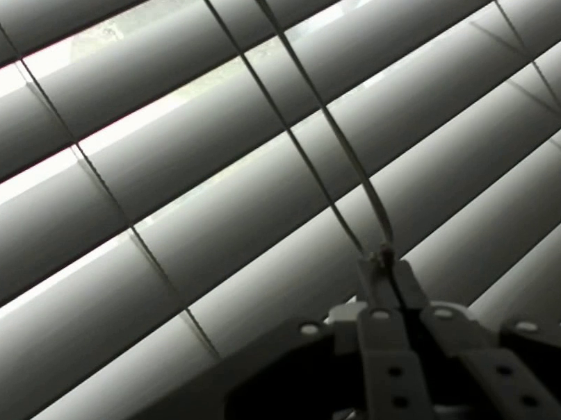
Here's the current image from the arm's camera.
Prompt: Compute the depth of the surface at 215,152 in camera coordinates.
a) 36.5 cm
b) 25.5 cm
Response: b)

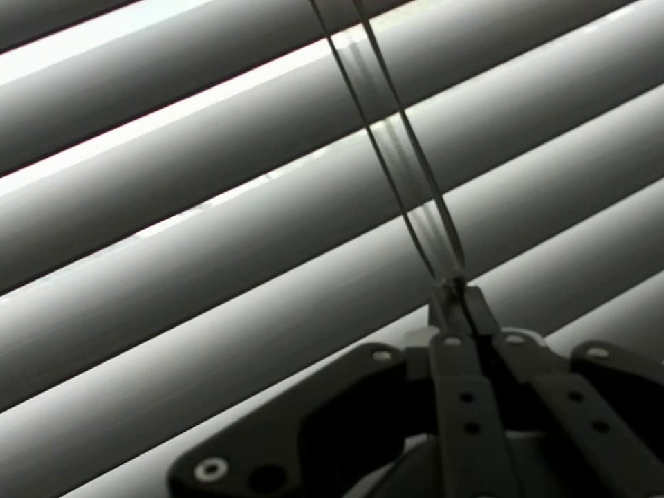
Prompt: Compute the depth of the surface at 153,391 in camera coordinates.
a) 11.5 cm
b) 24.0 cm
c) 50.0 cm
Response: b)

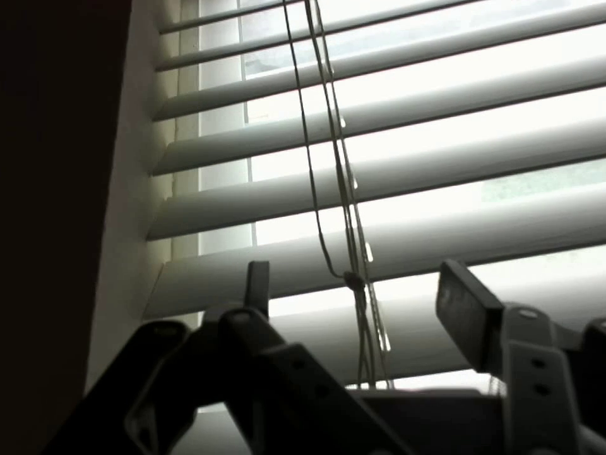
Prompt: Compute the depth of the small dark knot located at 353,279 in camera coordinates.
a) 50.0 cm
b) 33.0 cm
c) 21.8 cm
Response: c)

